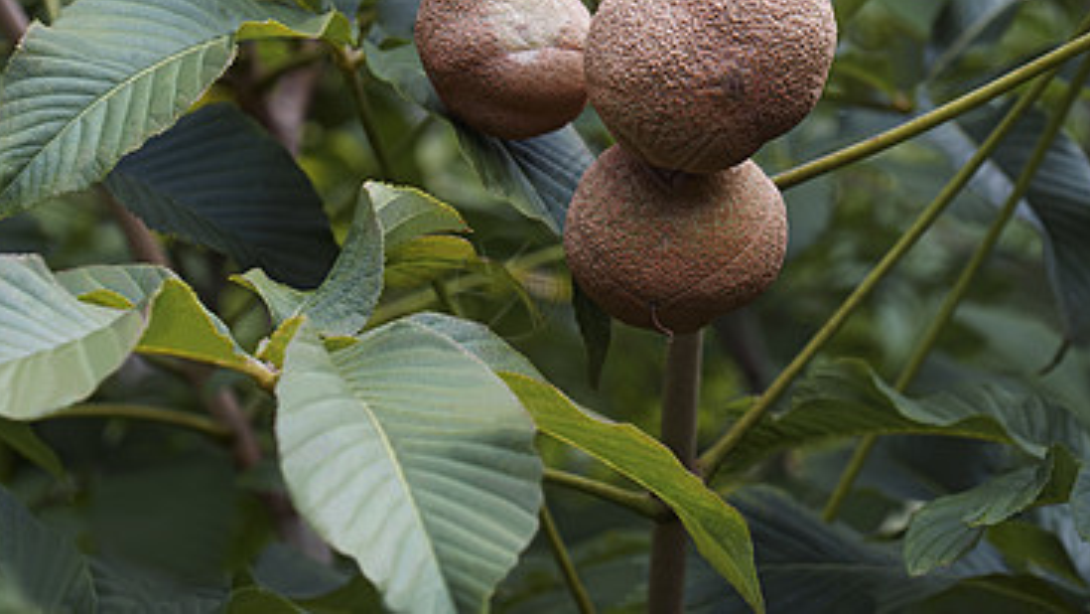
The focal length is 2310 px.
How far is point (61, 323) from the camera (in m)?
0.338
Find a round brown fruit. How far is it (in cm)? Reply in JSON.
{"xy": [710, 55], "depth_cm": 37.4}
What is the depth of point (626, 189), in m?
0.390
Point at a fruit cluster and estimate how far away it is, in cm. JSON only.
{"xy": [647, 81], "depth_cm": 37.4}
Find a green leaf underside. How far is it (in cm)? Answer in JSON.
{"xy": [361, 260], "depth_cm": 37.1}
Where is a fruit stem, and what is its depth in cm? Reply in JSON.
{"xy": [891, 260], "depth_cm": 45.7}
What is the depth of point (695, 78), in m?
0.372
